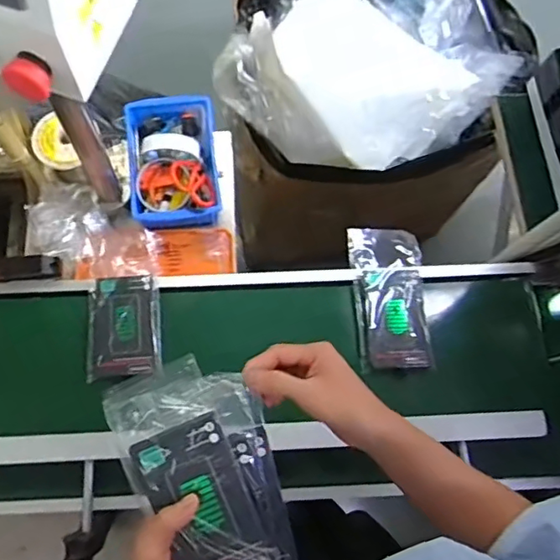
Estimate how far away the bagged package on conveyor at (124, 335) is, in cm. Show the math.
Edges: (125, 276), (125, 376)
Real span ≈ 13.5 cm
Span in pixels = 376 - 276 = 100 px
Focal length ≈ 560 px
Depth = focal length × real span / span in pixels = 560 × 13.5 / 100 = 75.6 cm
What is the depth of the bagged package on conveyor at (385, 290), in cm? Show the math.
Edges: (381, 229), (397, 369)
Real span ≈ 19.4 cm
Span in pixels = √((397 - 381)² + (369 - 229)²) = 141 px
Depth = focal length × real span / span in pixels = 560 × 19.4 / 141 = 77.0 cm
